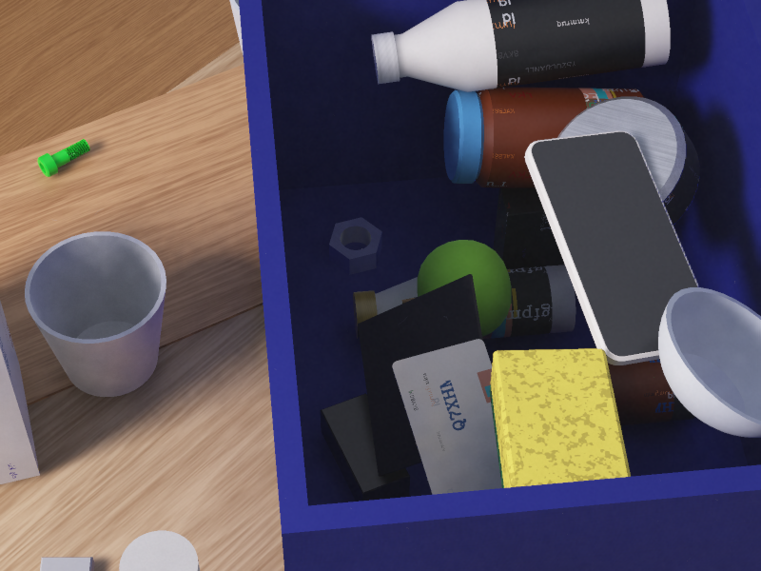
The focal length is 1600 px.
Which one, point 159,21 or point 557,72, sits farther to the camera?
point 159,21

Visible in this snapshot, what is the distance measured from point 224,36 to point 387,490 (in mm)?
1513

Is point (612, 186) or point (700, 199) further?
point (700, 199)

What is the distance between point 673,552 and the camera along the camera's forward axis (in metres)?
0.763

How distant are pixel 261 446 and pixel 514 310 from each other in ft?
0.589

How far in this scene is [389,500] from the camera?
71.8 cm

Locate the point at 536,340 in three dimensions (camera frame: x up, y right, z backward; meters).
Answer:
(-0.035, 0.101, -1.039)

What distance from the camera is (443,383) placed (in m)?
0.887

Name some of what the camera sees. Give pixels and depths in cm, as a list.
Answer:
- bowl (715, 357): 84.9 cm
- card (452, 416): 88.2 cm

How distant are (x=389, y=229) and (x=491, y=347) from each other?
0.118 metres

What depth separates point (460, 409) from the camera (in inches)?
34.80

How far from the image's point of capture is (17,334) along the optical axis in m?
1.042

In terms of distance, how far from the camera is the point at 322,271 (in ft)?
3.515

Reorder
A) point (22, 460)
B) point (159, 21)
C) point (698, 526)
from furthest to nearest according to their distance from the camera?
point (159, 21), point (22, 460), point (698, 526)

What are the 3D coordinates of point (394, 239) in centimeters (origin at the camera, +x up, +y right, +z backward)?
(3.1, 0.9, -108.9)

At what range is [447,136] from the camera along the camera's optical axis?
3.306 feet

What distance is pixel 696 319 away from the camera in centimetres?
84.4

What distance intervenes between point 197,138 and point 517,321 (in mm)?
286
